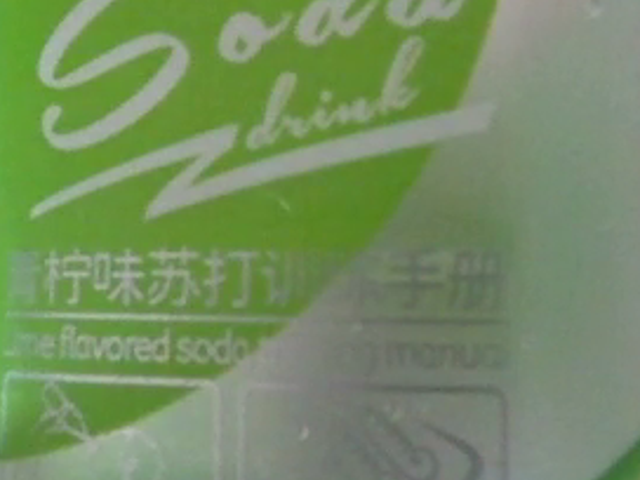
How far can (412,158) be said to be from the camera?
55 mm

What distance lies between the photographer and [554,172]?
2.19 inches

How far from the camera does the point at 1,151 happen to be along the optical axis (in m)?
0.06

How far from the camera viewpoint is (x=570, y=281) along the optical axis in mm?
55

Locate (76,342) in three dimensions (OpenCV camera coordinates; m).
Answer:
(-0.015, 0.006, 0.058)

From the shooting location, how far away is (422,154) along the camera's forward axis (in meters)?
0.06

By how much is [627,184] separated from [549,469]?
0.02 metres

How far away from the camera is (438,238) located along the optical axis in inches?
2.17

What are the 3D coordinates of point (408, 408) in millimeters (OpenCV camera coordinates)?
(5, 10, 54)

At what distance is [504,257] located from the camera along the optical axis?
0.180 feet

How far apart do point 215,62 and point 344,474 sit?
26 mm

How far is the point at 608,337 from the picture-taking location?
0.184 feet

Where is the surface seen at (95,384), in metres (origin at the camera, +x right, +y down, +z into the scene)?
(-0.014, 0.009, 0.057)

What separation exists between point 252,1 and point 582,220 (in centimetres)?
2.4

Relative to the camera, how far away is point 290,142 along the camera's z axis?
56 millimetres
